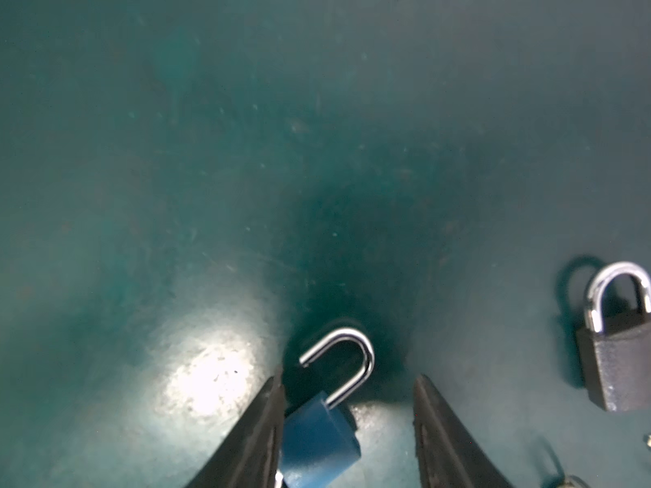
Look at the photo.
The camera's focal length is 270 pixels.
1. Does moving the dark grey padlock at (625,359) leftward, as the camera sees it, eat into the gap between it and the blue padlock at (316,439)?
yes
2. If the dark grey padlock at (625,359) is towed to the left on screen, is it being pulled toward the blue padlock at (316,439)?
yes
3. If a horizontal line sweeps up the photo from its bottom edge, which would it touch first, the dark grey padlock at (625,359) or the blue padlock at (316,439)?
the blue padlock
